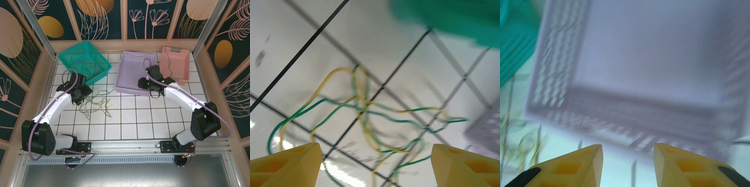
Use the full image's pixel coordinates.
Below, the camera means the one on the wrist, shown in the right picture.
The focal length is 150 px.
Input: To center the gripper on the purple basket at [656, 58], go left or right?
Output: right
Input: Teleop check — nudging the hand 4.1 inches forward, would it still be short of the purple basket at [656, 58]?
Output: yes
